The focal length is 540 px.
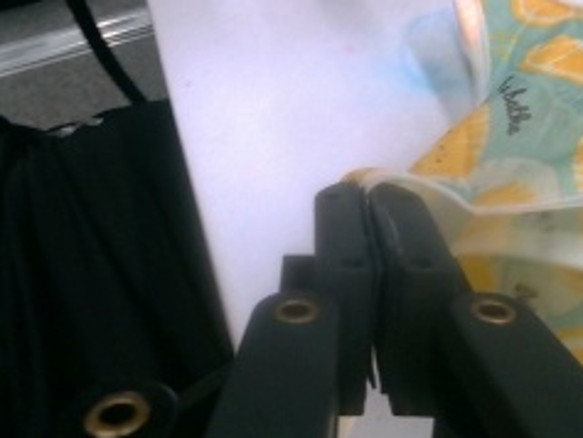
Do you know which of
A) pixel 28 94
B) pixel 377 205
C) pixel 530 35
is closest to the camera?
pixel 377 205

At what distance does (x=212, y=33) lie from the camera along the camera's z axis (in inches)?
8.23

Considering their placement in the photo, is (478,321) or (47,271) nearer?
(478,321)

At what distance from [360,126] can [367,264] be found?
0.107m

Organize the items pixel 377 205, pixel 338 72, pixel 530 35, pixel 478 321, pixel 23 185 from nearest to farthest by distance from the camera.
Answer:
pixel 478 321 → pixel 377 205 → pixel 530 35 → pixel 338 72 → pixel 23 185

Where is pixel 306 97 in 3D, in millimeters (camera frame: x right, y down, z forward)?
(6, -43, 190)

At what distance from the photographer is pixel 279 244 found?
16.4 cm

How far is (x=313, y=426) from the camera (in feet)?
0.176

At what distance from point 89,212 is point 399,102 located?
0.164 meters

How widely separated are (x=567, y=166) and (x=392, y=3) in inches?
4.43

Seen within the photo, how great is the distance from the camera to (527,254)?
0.115 metres

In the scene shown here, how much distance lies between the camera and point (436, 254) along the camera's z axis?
82 millimetres

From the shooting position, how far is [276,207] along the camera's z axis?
170 mm

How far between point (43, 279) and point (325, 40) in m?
0.166

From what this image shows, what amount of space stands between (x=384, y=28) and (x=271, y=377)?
0.173 metres

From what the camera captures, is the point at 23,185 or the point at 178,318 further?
the point at 23,185

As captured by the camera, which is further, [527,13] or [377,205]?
[527,13]

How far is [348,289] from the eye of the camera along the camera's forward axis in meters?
0.080

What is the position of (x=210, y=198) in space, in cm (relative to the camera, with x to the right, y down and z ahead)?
(-2.6, -0.7, 17.4)

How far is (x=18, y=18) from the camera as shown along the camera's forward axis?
1019 mm

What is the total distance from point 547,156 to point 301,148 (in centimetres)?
7.8

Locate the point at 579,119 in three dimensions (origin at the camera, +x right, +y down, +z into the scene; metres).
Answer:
(0.080, -0.028, 0.143)

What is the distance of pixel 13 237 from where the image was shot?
0.257m
